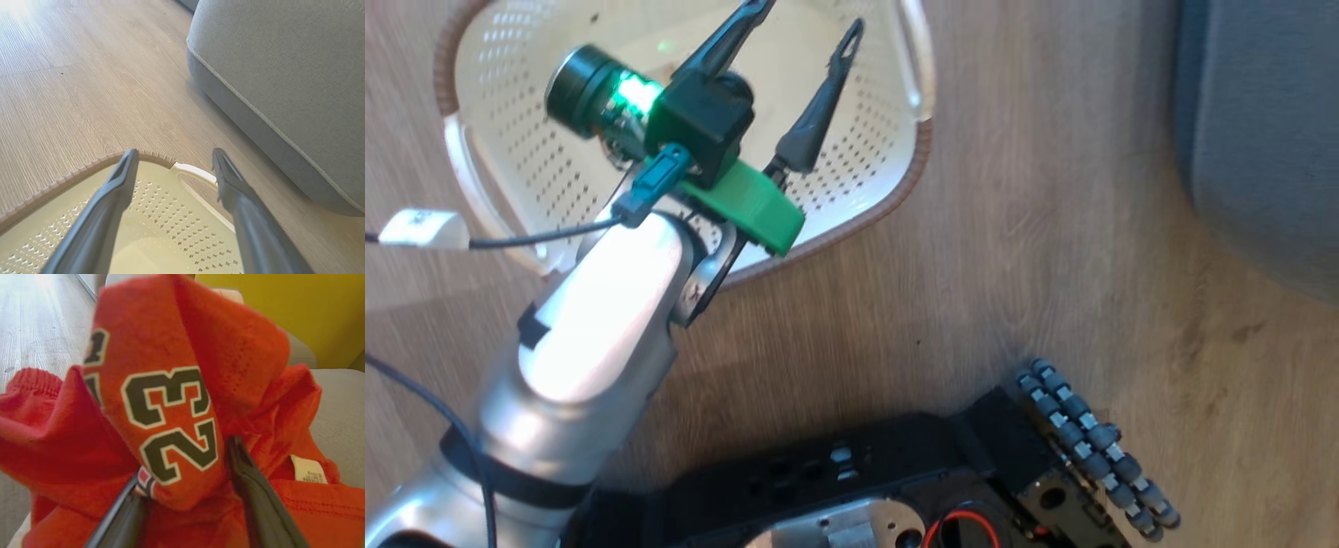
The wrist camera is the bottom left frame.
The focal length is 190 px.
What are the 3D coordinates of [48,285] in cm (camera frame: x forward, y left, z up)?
(152.3, 106.9, 100.4)

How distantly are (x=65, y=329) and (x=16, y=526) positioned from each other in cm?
98.9

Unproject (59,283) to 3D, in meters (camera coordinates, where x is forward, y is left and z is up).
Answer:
(1.620, 1.043, 1.080)

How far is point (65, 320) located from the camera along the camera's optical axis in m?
1.124

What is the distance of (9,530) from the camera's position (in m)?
0.378

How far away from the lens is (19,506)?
41.1 centimetres

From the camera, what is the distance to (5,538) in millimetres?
366

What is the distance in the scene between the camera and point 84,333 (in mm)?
1054

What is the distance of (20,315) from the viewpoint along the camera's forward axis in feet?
3.459

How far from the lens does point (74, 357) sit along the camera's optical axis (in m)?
0.861

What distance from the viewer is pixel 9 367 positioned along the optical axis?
2.389 feet

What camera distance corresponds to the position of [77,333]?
1.031 metres

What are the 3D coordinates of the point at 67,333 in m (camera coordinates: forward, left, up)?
(1.018, 0.605, 0.412)
